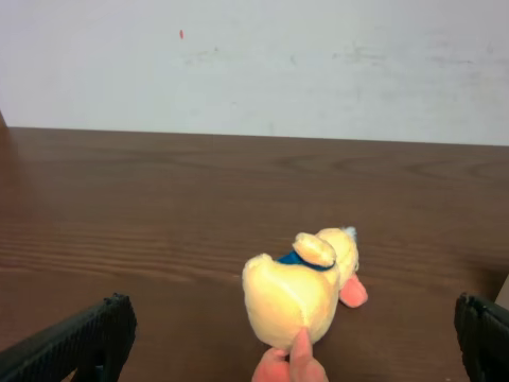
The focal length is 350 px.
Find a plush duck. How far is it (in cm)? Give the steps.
Position in the image: (295, 285)
Opposite edges: (295, 241), (314, 342)
Apparent span = √((314 − 295)² + (342 − 241)²) = 103 px
Real span ≈ 7.1 cm
Depth = focal length × real span / apparent span = 350 × 7.1 / 103 = 24.1 cm
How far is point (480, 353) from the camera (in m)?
0.082
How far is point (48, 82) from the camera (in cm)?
57.2
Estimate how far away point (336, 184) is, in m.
0.475
